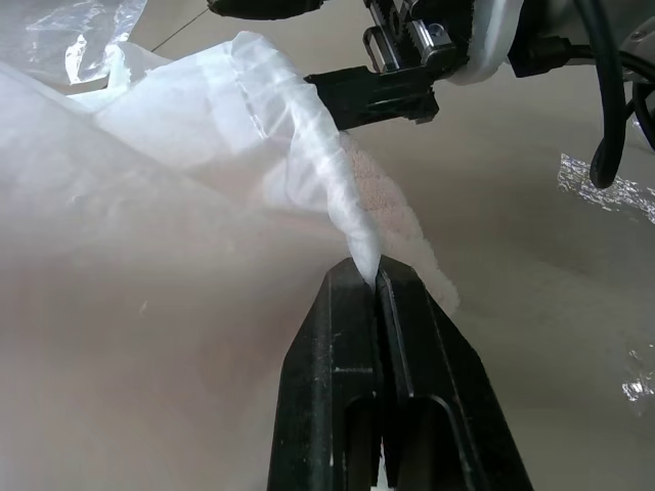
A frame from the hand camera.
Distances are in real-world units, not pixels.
dist the spot at (271, 146) to the spot at (308, 345) - 0.07 m
deeper object, the spot at (333, 202) vs the spot at (308, 345) - the spot at (333, 202)
the spot at (405, 300) depth from viewpoint - 0.07 m
Distance (the spot at (396, 215), the spot at (291, 105)) - 0.04 m
lens-to-spot at (396, 215) distance - 0.11 m
camera proximity the spot at (291, 105) vs the spot at (601, 348) - the spot at (291, 105)
